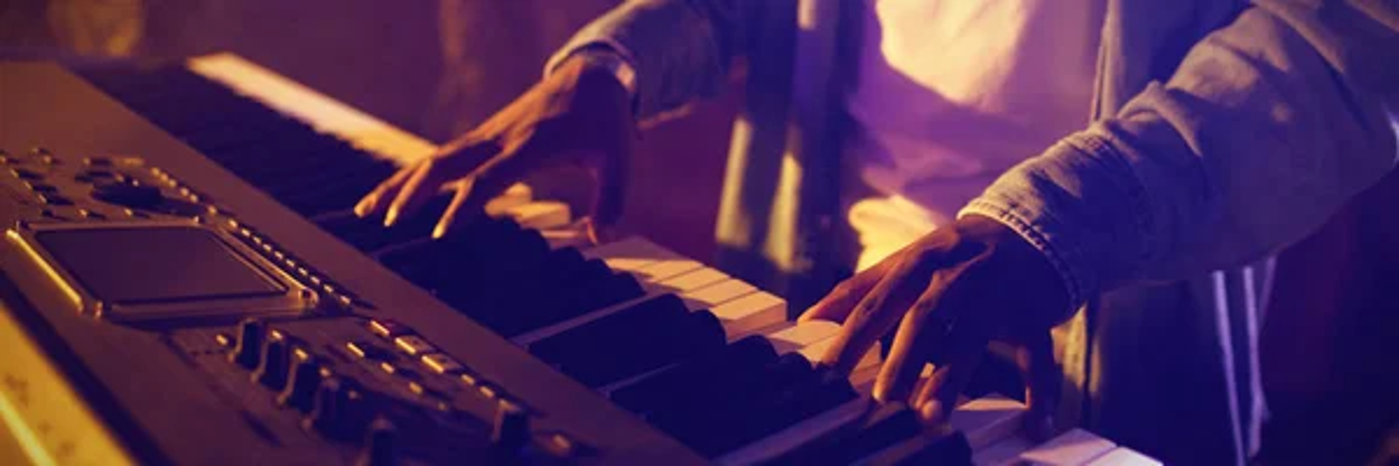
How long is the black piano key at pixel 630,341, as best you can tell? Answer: 9 cm
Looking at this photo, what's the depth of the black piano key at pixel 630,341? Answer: 91 cm
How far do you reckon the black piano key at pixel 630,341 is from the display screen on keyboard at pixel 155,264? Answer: 24 cm
